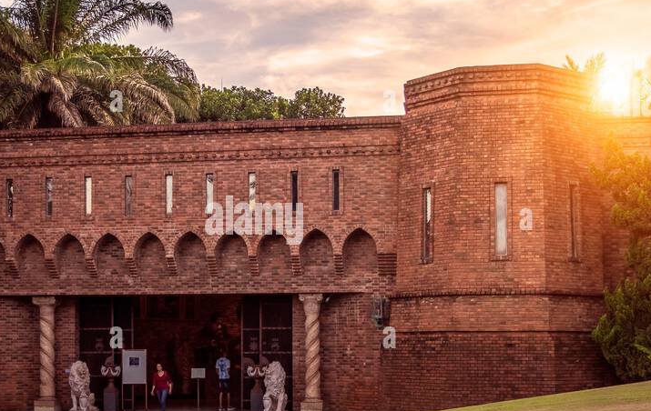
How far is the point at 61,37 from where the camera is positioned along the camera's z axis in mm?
43037

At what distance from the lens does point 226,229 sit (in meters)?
27.8

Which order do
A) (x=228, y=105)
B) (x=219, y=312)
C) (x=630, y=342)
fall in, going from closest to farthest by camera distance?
(x=630, y=342)
(x=219, y=312)
(x=228, y=105)

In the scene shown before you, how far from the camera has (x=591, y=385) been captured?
25.2m

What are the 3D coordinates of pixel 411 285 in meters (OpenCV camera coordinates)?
(2.07, 1.93, 26.41)

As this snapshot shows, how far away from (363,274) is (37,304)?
8838mm

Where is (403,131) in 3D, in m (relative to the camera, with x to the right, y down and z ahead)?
(1.91, -1.81, 26.98)

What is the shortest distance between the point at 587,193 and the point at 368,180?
5268 mm

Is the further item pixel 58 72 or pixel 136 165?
pixel 58 72

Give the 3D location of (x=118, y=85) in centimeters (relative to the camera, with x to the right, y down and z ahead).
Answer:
(-771, -447, 4031)

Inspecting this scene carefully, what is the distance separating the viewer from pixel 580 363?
25.3 m

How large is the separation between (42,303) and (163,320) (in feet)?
32.9

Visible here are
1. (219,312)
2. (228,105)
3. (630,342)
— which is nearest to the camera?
(630,342)

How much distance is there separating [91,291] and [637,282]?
45.0ft

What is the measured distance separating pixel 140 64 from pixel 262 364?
2052 centimetres

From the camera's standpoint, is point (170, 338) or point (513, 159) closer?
point (513, 159)

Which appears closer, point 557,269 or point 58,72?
point 557,269

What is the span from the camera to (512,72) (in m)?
25.5

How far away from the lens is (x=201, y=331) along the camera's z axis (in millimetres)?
38079

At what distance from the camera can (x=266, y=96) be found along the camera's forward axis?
58278 mm

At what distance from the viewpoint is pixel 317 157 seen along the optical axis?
27508mm

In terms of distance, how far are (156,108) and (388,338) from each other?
56.6ft

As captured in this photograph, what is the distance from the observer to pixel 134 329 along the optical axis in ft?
104
